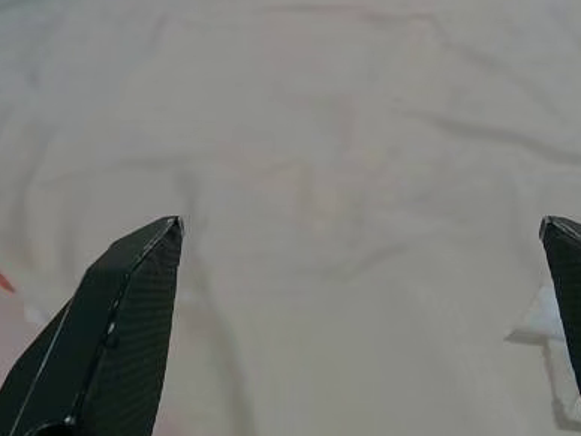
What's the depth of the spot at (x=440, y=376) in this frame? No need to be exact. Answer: ~27 cm
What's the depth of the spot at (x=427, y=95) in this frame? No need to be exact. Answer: ~46 cm
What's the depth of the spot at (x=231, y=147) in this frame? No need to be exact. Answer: ~46 cm
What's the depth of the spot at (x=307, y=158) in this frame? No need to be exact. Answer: ~42 cm
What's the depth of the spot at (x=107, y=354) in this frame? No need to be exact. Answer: ~8 cm
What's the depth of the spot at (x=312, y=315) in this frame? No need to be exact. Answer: ~31 cm
